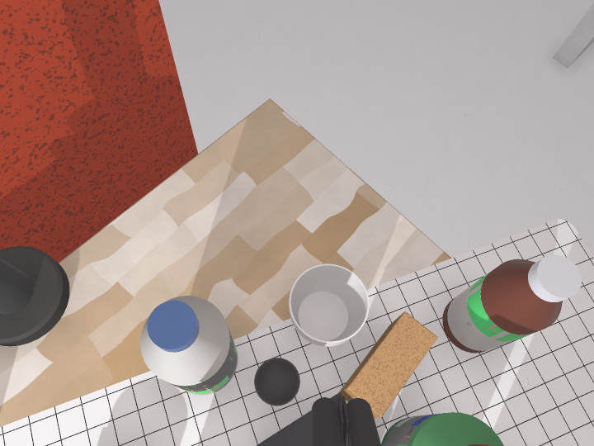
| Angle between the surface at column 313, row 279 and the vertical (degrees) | 10 |
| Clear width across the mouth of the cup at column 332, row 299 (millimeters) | 66 |
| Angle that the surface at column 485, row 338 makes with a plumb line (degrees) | 0 |
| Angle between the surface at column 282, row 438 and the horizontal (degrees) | 0 |
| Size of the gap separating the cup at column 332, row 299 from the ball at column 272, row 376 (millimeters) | 23 |
